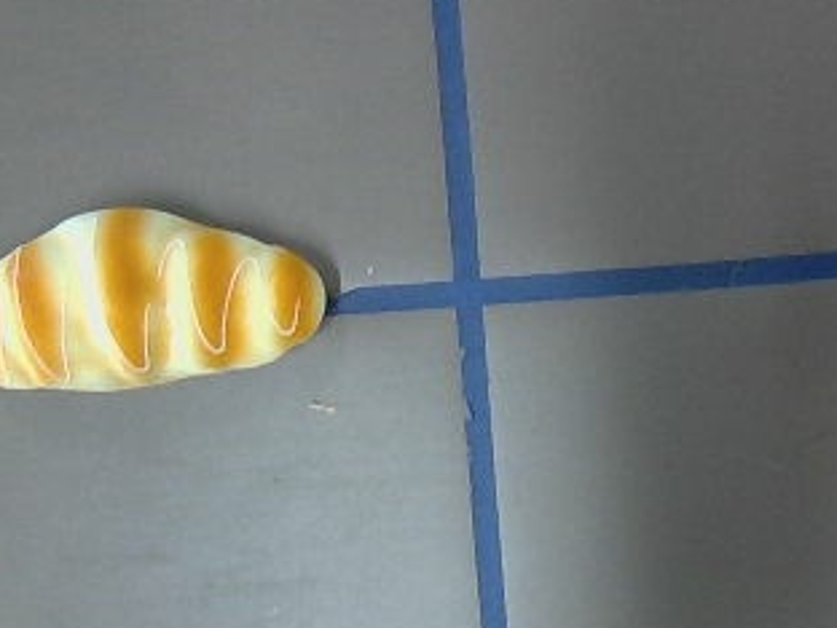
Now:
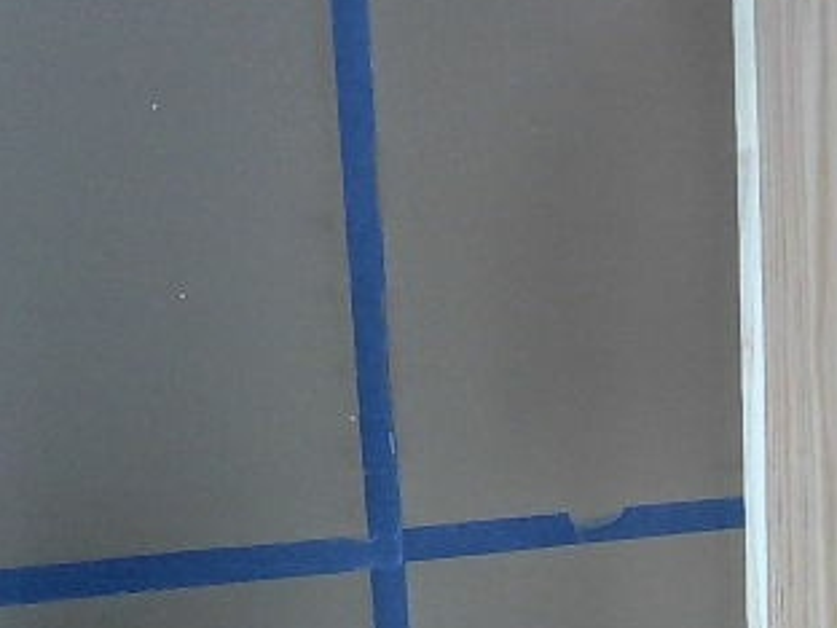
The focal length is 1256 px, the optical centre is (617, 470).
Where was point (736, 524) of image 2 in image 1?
out of view
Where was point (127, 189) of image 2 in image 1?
out of view
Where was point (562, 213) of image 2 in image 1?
out of view
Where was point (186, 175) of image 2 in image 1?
out of view
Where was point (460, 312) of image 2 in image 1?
out of view
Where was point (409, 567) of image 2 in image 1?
out of view
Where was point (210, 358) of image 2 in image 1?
out of view
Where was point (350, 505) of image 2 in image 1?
out of view
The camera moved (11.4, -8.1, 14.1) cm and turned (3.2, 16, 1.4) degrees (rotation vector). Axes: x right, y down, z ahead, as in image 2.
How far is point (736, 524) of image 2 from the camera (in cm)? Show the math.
Same point in image 1: out of view, so can't triangulate
Depth ≈ 38.8 cm
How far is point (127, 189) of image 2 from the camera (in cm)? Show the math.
Same point in image 1: out of view, so can't triangulate
Depth ≈ 32.8 cm
